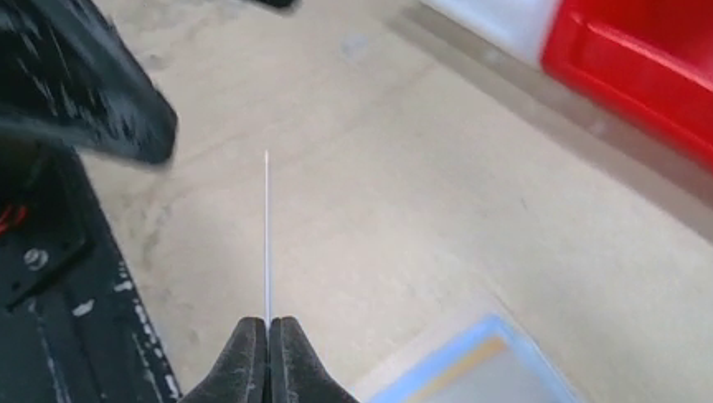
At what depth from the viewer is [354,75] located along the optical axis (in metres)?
0.408

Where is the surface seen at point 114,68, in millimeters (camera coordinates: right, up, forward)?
(-43, 23, 124)

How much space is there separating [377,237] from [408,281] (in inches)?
1.18

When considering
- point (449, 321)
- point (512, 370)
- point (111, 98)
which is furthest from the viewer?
point (449, 321)

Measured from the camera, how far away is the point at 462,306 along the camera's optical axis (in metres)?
0.313

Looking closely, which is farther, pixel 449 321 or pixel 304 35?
pixel 304 35

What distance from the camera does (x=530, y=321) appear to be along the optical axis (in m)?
0.299

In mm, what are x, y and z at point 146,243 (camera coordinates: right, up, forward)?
(-122, -24, 406)

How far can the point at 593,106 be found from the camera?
34.0 centimetres

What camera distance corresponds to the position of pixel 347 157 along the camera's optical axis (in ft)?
1.247

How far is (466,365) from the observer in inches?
11.66

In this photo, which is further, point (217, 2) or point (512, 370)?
point (217, 2)

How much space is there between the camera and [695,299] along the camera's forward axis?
0.280 metres

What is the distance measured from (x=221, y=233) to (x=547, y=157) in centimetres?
17.0

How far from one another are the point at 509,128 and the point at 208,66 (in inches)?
8.18

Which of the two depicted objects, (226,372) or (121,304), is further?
(121,304)

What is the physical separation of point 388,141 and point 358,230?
5.2 cm

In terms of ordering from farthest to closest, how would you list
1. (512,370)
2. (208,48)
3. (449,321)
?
(208,48) > (449,321) > (512,370)

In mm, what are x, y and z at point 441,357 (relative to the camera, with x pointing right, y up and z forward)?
(35, -65, 301)

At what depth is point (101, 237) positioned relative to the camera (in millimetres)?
418

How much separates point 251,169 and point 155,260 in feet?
0.245

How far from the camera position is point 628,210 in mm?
308

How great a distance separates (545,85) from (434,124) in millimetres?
54
